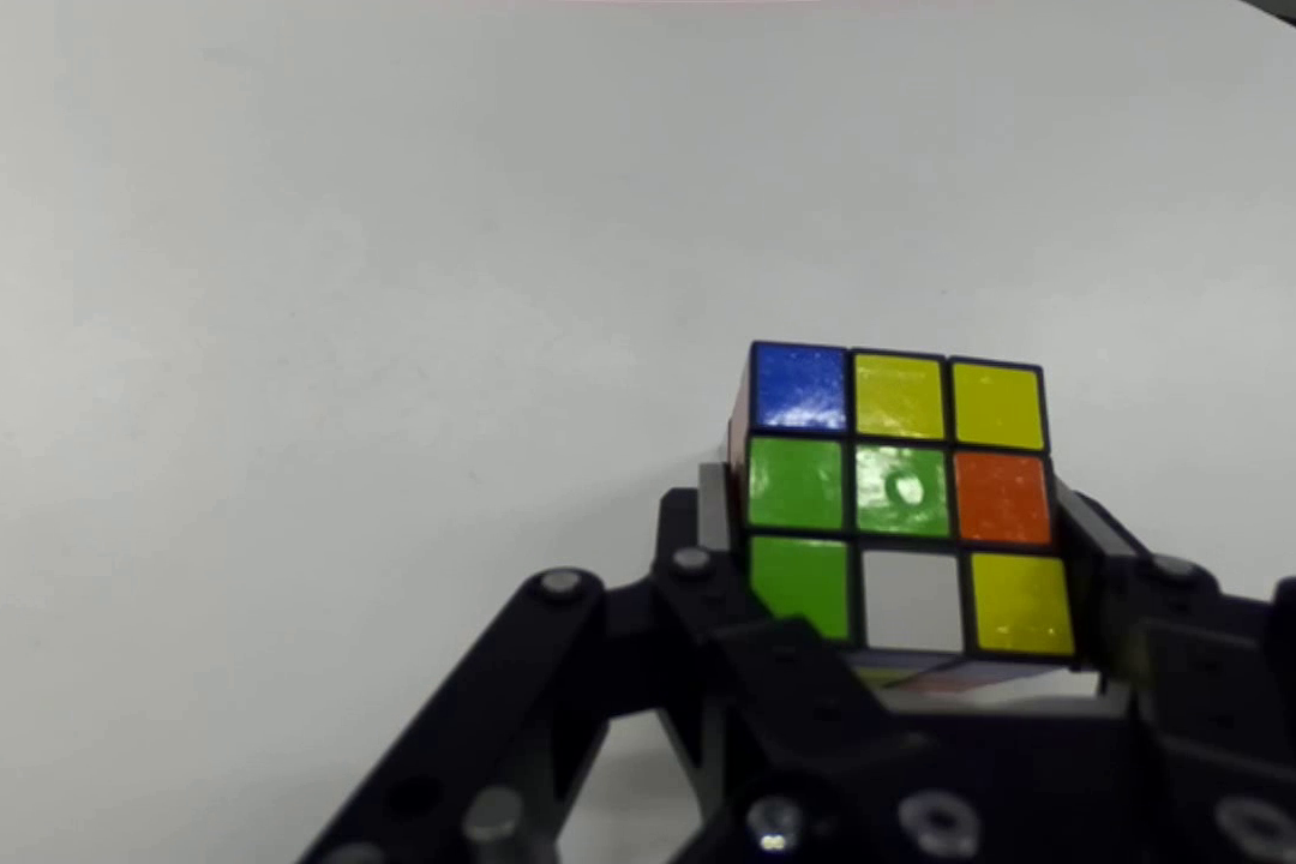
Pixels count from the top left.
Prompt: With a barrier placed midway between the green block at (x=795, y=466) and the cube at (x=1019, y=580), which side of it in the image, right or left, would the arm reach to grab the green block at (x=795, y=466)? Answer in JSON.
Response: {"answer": "left"}

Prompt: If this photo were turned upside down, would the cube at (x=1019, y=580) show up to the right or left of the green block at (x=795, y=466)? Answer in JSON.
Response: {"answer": "left"}

